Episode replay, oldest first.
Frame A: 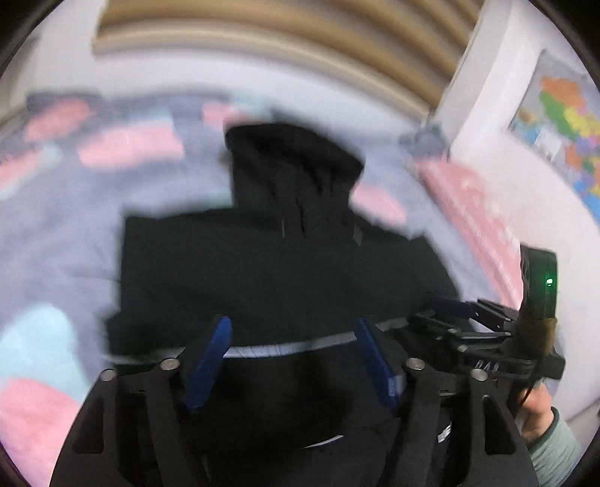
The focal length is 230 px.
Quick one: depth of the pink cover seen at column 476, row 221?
576 mm.
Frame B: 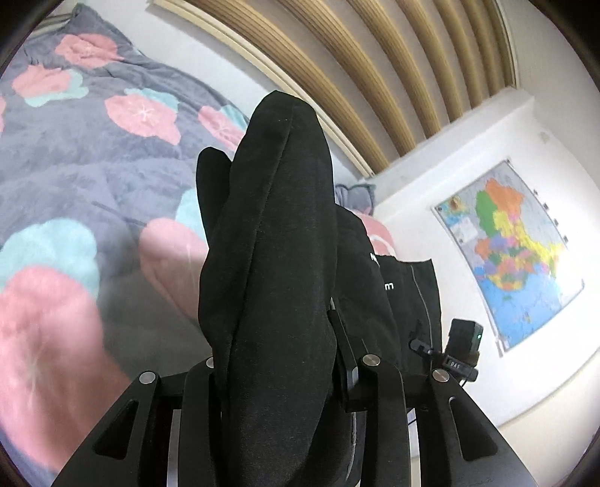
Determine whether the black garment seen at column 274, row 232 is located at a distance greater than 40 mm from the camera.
Yes.
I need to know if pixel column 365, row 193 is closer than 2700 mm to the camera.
Yes.
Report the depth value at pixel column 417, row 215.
1229 mm.
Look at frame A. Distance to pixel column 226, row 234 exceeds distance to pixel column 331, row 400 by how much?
100 mm.
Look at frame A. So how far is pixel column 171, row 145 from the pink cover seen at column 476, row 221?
863 mm.
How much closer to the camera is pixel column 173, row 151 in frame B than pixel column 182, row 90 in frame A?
75 mm.
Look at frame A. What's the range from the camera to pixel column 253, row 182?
332 mm.
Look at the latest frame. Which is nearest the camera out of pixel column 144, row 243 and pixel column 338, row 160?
Pixel column 144, row 243.
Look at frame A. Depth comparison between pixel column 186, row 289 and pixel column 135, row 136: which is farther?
Pixel column 135, row 136.
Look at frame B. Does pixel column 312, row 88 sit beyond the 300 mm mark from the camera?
Yes.
